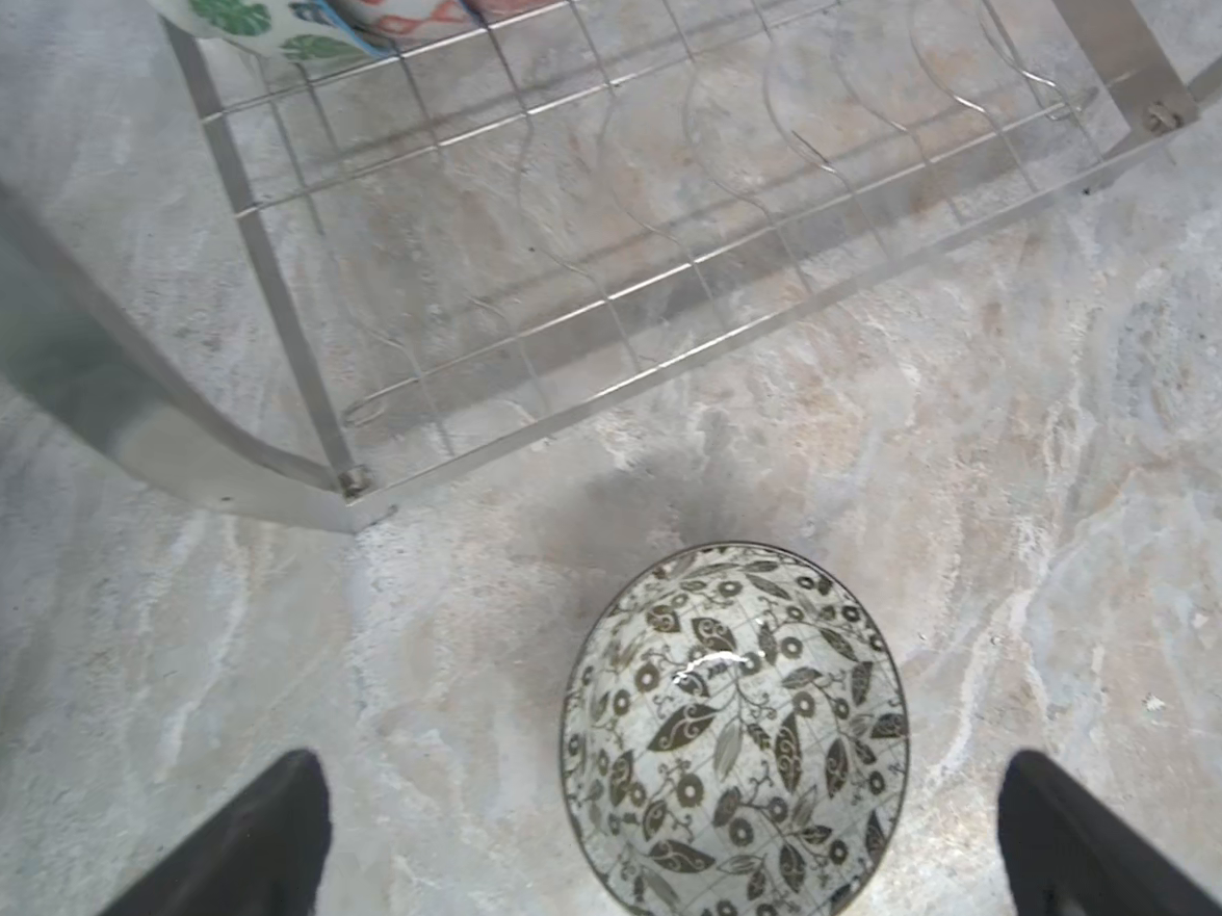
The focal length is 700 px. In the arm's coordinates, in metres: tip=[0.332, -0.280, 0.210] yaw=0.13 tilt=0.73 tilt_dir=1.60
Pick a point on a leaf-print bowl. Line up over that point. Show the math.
Leaf-print bowl: pixel (732, 705)
Going straight down, the gripper lands at: (620, 660)
Gap right in the picture ≈ 0.046 m
Gap up in the picture ≈ -0.018 m
Picture right, in the arm's axes = (cos(yaw), sin(yaw)) = (cos(0.13), sin(0.13)) = (0.992, 0.130)
Picture up, in the arm's axes = (-sin(yaw), cos(yaw)) = (-0.130, 0.992)
Move = gap right * picture right + gap up * picture up = 0.046 * (0.992, 0.130) + (-0.018) * (-0.130, 0.992) = (0.048, -0.012) m
Target = tip + move = (0.332, -0.280) + (0.048, -0.012) = (0.380, -0.292) m
Distance to move = sqrt(0.048^2 + (-0.012)^2) = 0.049 m
Lined up already (within 0.02 m)? 0.049 >= 0.02, so no
